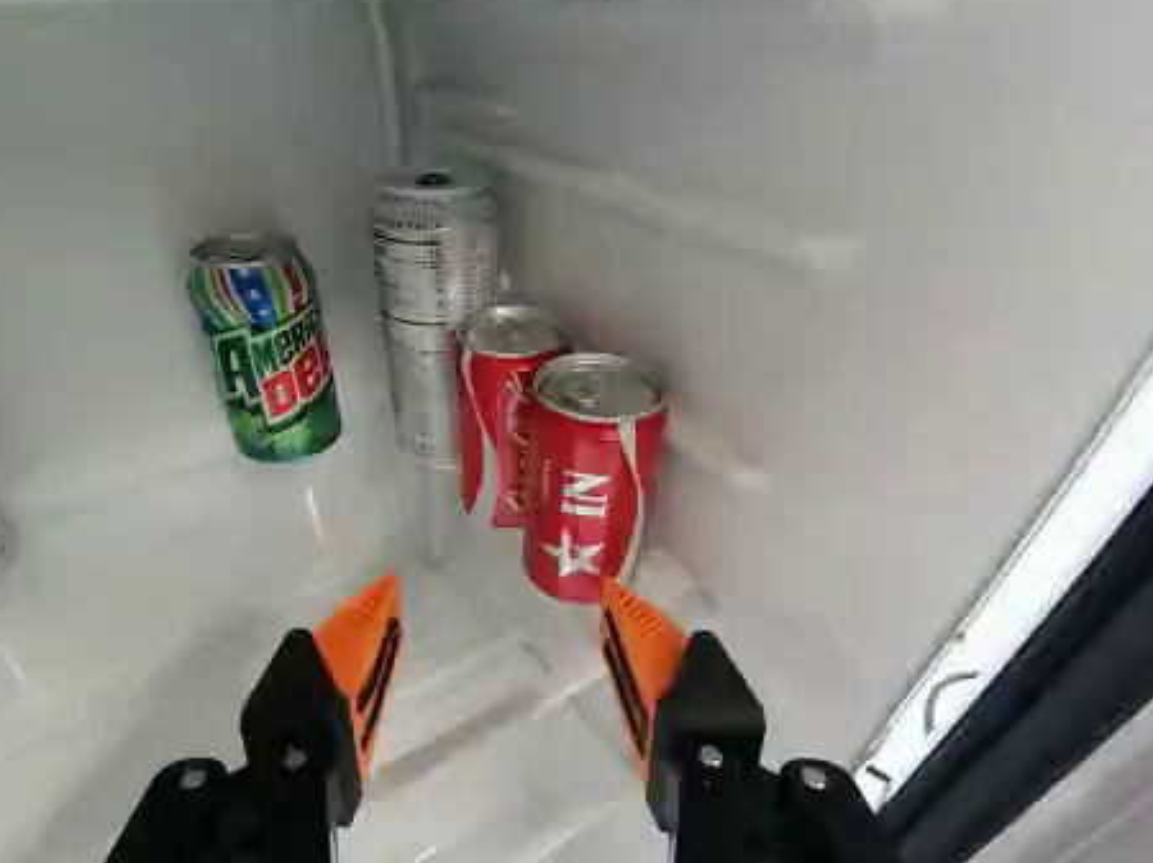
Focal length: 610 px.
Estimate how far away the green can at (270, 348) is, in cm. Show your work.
Real size ≈ 12.8 cm
Endpoints: (234, 233), (305, 457)
Size in pixels = √((305 - 234)² + (457 - 233)²) = 235 px
Distance = focal length × real size / size in pixels = 610 × 12.8 / 235 = 33.2 cm
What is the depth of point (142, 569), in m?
0.391
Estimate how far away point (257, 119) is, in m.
0.317
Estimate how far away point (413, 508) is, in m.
0.492
